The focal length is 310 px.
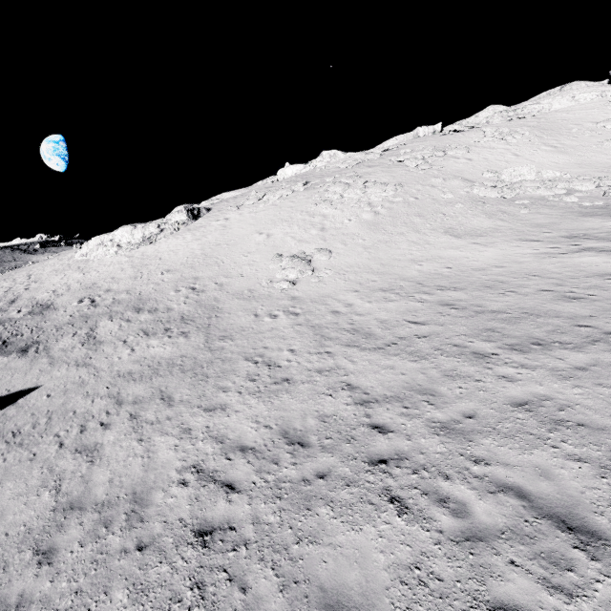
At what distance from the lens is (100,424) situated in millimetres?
10648

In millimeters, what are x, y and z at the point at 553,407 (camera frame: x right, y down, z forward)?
(6272, 2574, 7734)

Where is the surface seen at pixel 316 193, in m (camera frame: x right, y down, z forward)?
(1.13, -11.53, 31.39)

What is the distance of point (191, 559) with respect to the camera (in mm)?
6133

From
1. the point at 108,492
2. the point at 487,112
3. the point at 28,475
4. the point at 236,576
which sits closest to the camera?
the point at 236,576

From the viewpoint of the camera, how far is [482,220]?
2133 centimetres

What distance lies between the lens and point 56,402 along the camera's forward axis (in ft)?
39.9

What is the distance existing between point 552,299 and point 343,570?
12.5 metres

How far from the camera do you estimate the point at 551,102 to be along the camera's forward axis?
45.2 m

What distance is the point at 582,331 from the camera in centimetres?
1012

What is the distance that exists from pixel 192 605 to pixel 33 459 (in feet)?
25.1

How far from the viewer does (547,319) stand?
1114 centimetres

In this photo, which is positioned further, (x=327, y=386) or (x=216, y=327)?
(x=216, y=327)

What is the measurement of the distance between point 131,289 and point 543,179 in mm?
34230

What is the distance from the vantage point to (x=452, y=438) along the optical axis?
7504 mm

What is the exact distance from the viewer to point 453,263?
17312 millimetres

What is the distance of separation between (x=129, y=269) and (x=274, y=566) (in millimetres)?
27613

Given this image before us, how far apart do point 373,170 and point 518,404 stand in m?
30.6

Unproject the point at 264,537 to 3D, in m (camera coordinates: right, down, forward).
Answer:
(-0.83, 4.75, 6.26)

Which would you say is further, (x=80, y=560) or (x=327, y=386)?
(x=327, y=386)

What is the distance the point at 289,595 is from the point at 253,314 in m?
12.4

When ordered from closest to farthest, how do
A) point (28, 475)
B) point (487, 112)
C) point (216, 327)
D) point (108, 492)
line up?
point (108, 492)
point (28, 475)
point (216, 327)
point (487, 112)

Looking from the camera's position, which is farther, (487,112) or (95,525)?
(487,112)
